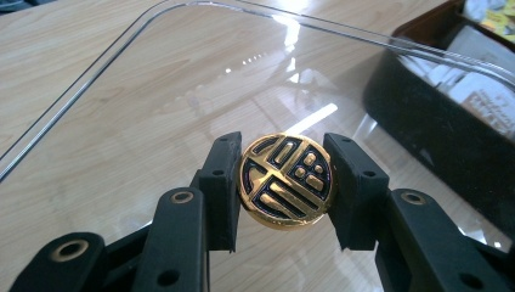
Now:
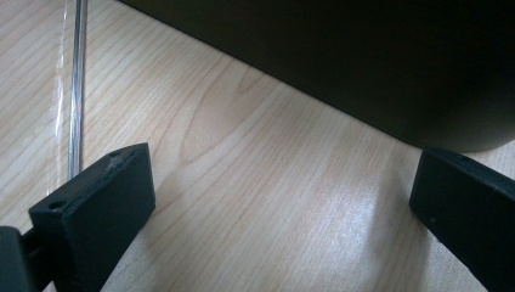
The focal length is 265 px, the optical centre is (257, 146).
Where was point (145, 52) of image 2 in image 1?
[409, 178]
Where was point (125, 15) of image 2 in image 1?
[394, 147]
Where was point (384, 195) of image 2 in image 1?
out of view
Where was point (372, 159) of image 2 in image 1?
out of view
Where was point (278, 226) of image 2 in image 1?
out of view
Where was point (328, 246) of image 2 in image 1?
out of view
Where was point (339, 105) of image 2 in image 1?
out of view
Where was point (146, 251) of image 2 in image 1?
out of view
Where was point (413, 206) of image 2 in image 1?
on the gripper
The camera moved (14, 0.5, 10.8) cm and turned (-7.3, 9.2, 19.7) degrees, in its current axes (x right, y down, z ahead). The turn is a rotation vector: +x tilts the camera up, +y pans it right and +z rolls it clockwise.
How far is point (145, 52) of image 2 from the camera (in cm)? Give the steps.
Match in image 1: (409, 178)
Lens distortion: small
Without the rotation = (409, 178) rotated by (7.3, -9.2, -19.7) degrees = (354, 101)
Parallax in x = 354 - 145 = 209 px
Pixels from centre = 354 - 257 = 97 px
Depth = (focal length · move right - pixels from centre · move ahead) / parallax = (265 · 14 - 97 · 10.8) / 209 = (3710 - 1047.6) / 209 = 2662.4 / 209 = 12.7 cm
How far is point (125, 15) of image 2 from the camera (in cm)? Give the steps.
Match in image 1: (394, 147)
Lens distortion: small
Without the rotation = (394, 147) rotated by (7.3, -9.2, -19.7) degrees = (334, 77)
Parallax in x = 334 - 125 = 209 px
Pixels from centre = 334 - 257 = 77 px
Depth = (focal length · move right - pixels from centre · move ahead) / parallax = (265 · 14 - 77 · 10.8) / 209 = (3710 - 831.6) / 209 = 2878.4 / 209 = 13.8 cm
